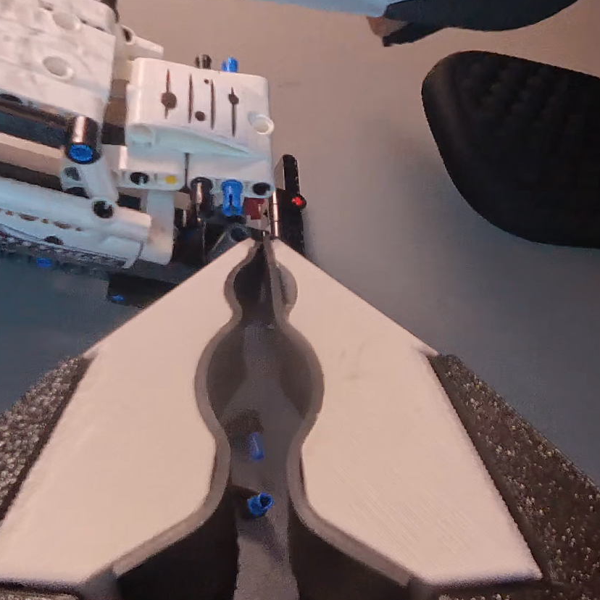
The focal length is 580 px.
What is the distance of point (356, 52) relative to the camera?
1.088 feet

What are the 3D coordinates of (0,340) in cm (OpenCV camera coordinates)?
(-9.5, 1.3, 18.0)

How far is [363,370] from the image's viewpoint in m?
0.10

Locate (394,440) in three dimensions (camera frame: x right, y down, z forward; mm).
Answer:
(13, 20, 82)

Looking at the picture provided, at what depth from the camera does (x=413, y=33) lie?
0.620 ft

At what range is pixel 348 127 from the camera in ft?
0.98

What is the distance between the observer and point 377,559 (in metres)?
0.07

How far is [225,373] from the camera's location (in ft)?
0.33

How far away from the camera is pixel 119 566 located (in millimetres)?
64

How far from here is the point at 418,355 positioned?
0.324 ft

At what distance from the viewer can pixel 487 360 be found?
259 mm
